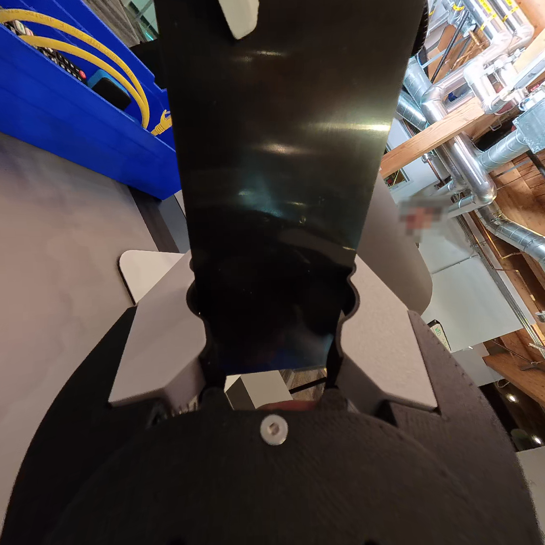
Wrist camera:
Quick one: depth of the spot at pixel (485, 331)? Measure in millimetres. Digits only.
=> 3795
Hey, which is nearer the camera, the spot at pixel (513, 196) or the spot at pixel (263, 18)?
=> spot at pixel (263, 18)
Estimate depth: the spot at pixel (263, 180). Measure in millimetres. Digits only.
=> 84
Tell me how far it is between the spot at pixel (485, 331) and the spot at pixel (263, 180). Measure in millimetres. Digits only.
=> 5225
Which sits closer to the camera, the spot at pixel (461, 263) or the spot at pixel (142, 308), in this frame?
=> spot at pixel (142, 308)
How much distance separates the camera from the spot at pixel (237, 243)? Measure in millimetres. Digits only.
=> 95
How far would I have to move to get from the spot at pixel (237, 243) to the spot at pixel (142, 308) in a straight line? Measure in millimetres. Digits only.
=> 44
